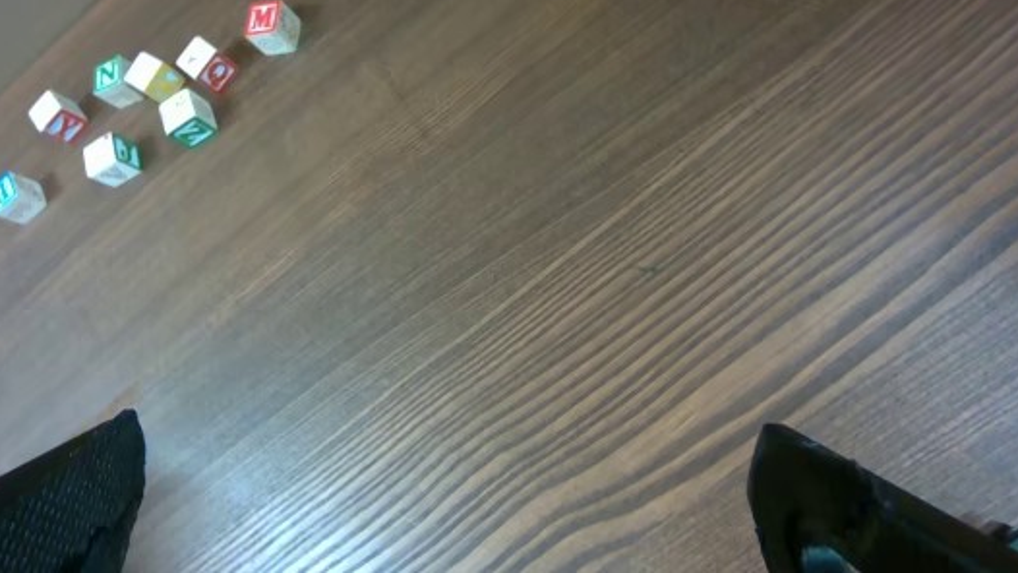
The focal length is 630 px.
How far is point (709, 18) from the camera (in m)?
0.403
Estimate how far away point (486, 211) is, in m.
0.417
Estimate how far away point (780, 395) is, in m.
0.329
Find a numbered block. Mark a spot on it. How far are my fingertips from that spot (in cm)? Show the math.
Where the fingertips would meet: at (445, 453), depth ≈ 9.5 cm
Numbered block: at (273, 24), depth ≈ 49.5 cm
Ahead = object depth - fingertip depth = 49.5 - 9.5 = 40.0 cm
Right of the fingertips ≈ -13.6 cm
Down from the fingertips ≈ -19.1 cm
Straight-line distance = sqrt(ahead^2 + right^2 + down^2) = sqrt(40.0^2 + (-13.6)^2 + (-19.1)^2) = 46.4 cm
